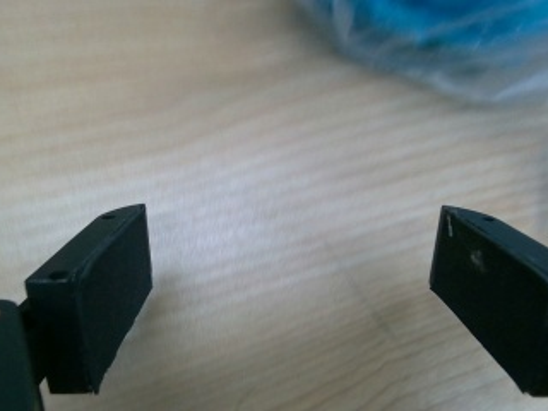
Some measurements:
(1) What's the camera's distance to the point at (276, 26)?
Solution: Approximately 0.163m
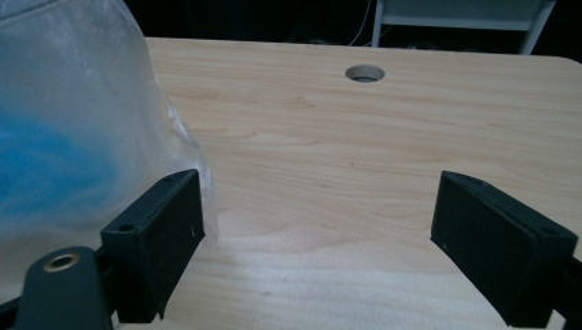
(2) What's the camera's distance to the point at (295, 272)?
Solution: Approximately 0.189m
